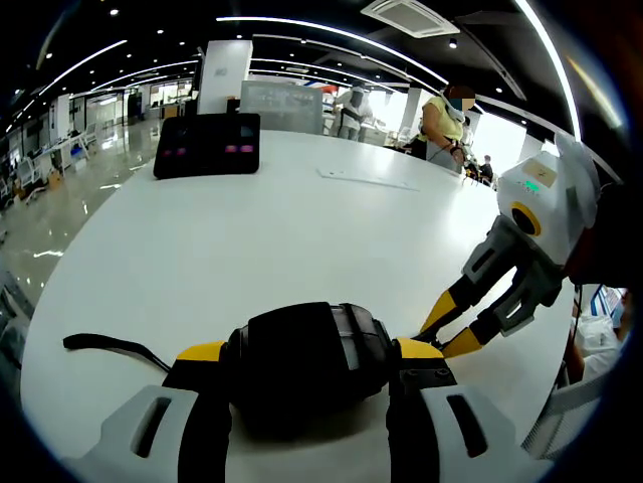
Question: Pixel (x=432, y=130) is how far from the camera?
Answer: 46.9 in

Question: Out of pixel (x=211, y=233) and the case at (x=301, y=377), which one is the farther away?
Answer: pixel (x=211, y=233)

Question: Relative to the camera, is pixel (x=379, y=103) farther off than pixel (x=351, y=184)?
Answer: yes

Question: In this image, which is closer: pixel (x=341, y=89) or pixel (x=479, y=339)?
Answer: pixel (x=479, y=339)

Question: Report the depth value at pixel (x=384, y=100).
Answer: 208.7 in

